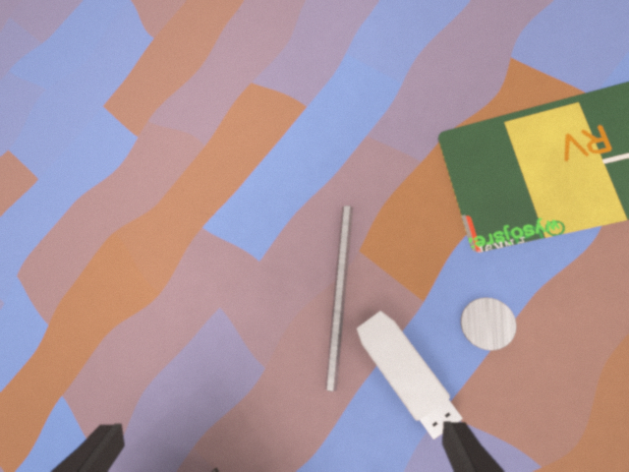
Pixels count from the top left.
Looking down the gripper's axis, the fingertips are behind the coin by 2.0 inches.
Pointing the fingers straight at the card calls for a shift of 3.9 inches to the right and 2.5 inches up.
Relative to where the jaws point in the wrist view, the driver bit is 0.4 inches up.
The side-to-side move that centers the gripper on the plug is 1.6 inches to the right.
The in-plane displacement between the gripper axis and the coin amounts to 2.9 inches to the right and 0.2 inches up.
